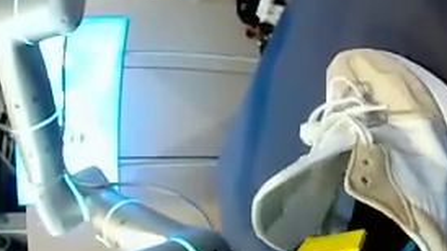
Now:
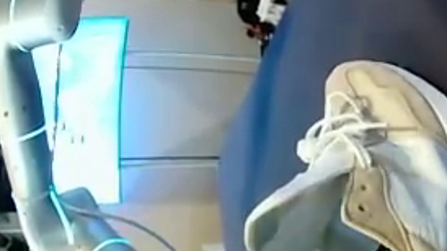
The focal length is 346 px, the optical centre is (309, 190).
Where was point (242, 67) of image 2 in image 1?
[241, 67]
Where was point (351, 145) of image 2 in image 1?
[354, 126]
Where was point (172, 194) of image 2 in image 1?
[170, 194]
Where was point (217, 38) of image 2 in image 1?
[217, 38]
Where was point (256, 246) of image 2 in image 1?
[263, 226]
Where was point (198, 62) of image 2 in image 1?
[197, 62]
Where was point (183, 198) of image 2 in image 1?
[182, 197]
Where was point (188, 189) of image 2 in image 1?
[187, 188]
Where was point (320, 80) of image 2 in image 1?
[320, 73]
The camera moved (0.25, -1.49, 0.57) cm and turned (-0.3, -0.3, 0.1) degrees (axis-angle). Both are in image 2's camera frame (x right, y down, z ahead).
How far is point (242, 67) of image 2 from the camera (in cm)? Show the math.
Same point in image 1: (241, 67)
Lens distortion: too large to triangulate
Estimated depth: about 262.8 cm
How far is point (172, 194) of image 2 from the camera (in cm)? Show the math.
Same point in image 1: (170, 194)
Lens distortion: too large to triangulate
Estimated depth: about 217.9 cm
